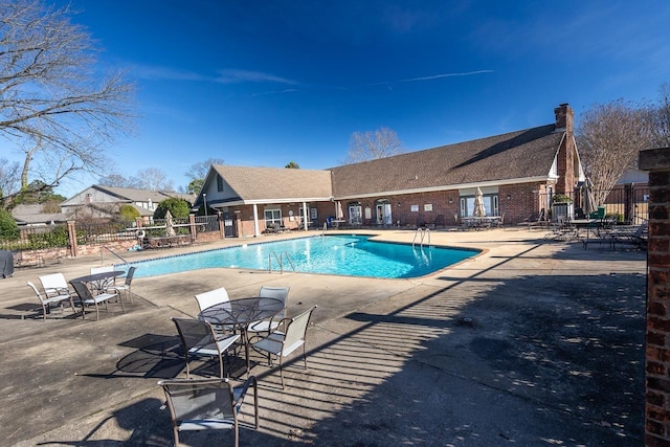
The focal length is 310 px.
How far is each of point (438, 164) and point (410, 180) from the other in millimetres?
2510

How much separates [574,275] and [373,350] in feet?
19.6

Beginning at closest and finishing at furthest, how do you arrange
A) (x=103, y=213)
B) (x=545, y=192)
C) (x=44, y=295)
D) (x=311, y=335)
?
(x=311, y=335) < (x=44, y=295) < (x=545, y=192) < (x=103, y=213)

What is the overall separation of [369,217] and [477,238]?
489 inches

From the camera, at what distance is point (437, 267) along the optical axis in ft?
38.4

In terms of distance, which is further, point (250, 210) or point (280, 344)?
point (250, 210)

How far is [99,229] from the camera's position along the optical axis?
63.9 ft

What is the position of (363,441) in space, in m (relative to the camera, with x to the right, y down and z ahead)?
(0.24, 1.83, 2.59)

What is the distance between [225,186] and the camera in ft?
86.4

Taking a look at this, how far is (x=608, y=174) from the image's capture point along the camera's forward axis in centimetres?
2602

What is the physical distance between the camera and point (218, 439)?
2.75 metres

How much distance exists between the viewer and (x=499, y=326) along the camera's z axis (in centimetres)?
473

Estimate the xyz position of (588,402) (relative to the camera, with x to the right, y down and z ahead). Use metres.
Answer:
(2.38, 1.68, 2.88)

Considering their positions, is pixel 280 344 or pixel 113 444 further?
pixel 280 344

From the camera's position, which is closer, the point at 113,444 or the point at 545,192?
the point at 113,444

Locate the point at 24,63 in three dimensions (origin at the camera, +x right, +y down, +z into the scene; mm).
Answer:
(-10868, -5608, 10773)

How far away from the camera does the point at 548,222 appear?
18.4m

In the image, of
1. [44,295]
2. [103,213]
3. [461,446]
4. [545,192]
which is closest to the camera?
[461,446]

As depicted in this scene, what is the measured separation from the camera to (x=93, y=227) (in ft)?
62.7

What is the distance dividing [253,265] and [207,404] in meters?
12.2

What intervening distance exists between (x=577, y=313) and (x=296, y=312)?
4.81 m

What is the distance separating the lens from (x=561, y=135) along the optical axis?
1956 cm

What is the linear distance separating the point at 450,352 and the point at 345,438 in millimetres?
1996
